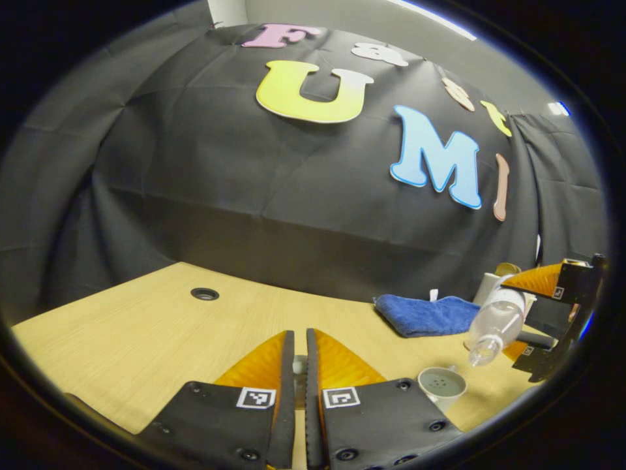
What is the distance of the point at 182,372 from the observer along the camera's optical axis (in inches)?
5.24

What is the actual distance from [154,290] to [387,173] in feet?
2.015

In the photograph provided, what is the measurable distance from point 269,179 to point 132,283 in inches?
15.86

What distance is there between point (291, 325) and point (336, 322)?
102mm

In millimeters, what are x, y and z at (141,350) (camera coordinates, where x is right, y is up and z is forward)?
(-183, -142, 133)

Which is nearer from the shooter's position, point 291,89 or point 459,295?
point 291,89

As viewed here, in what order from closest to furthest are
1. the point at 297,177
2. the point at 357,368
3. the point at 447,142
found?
the point at 357,368 < the point at 297,177 < the point at 447,142

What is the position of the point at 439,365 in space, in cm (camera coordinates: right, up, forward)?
(21.9, -24.3, 23.2)

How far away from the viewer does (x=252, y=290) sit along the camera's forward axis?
0.441m

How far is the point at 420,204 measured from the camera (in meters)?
0.531

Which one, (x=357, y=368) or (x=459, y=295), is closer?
(x=357, y=368)

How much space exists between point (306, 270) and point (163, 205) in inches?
16.74

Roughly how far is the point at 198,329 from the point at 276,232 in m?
0.316

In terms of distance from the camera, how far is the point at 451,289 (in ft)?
1.848

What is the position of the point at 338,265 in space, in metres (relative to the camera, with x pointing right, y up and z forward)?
(0.064, -0.086, 0.517)

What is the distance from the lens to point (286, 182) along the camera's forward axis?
0.489m

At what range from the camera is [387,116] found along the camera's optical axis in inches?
20.15

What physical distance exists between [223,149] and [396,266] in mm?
576

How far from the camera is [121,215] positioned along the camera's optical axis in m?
0.383

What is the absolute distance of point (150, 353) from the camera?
0.445 ft

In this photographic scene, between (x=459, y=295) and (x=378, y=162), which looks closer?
(x=378, y=162)

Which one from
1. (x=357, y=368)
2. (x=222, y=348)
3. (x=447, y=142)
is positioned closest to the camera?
(x=357, y=368)

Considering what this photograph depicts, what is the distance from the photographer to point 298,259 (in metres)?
0.506
